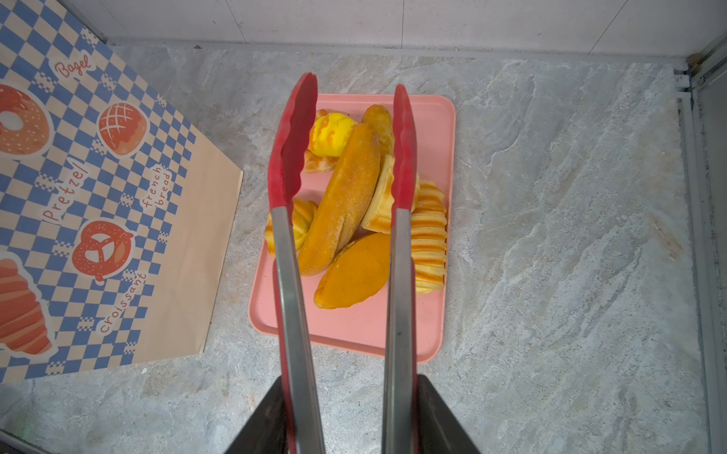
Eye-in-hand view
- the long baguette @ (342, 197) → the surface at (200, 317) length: 260 millimetres
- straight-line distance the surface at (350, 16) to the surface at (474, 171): 345 millimetres
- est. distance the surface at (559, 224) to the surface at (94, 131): 535 millimetres
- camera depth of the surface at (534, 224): 349 millimetres
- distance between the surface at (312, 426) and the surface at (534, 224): 385 millimetres
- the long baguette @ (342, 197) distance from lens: 295 millimetres
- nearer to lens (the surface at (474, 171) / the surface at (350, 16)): the surface at (474, 171)
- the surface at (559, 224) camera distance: 344 millimetres
